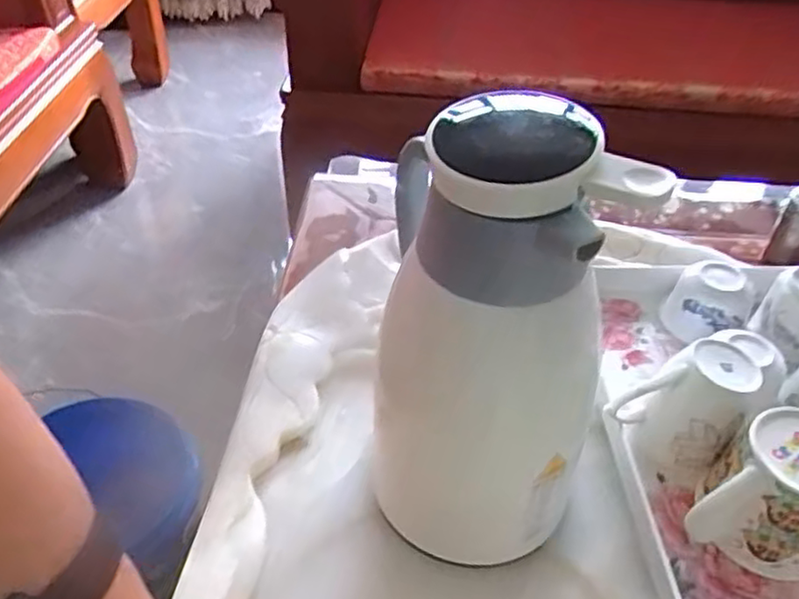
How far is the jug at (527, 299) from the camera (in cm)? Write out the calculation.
Edges: (563, 96), (410, 543)
Actual size ≈ 29.1 cm
Size in the image = sqrt((563 - 410)^2 + (543 - 96)^2) = 472 px
Focal length ≈ 700 px
Distance from the camera = focal length * actual size / size in the image = 700 * 29.1 / 472 = 43.2 cm
